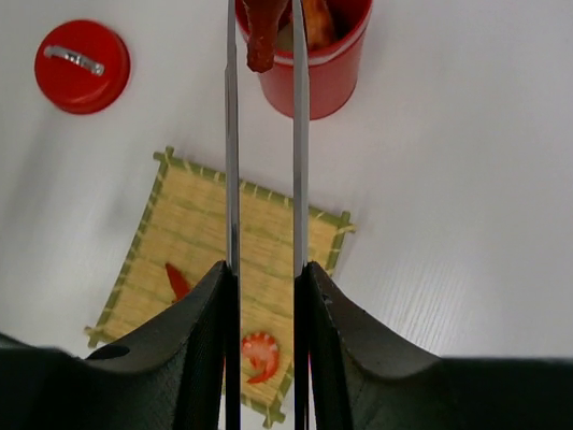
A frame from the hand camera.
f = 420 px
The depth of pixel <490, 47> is 445 mm.
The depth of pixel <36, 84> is 488 mm.
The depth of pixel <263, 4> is 193 mm.
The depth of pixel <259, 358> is 418 mm.
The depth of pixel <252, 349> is 420 mm.
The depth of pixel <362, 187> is 443 mm.
